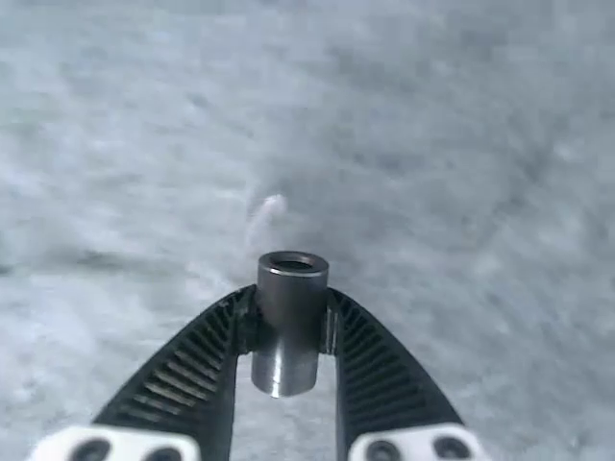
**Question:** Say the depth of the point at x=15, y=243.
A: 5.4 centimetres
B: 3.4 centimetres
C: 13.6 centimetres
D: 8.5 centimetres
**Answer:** C

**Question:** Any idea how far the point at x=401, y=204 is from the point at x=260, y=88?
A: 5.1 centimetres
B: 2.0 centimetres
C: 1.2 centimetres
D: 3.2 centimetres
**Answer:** A

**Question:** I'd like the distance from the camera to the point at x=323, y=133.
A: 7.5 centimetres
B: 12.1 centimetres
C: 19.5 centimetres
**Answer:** B

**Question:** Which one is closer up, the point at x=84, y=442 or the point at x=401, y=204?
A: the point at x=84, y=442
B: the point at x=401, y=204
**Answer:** A

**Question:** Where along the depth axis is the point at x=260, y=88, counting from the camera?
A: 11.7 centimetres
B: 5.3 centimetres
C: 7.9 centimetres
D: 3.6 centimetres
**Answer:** A

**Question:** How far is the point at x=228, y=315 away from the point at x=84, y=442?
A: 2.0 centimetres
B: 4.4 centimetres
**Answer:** B

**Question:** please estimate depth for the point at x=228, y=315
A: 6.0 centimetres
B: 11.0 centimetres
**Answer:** B

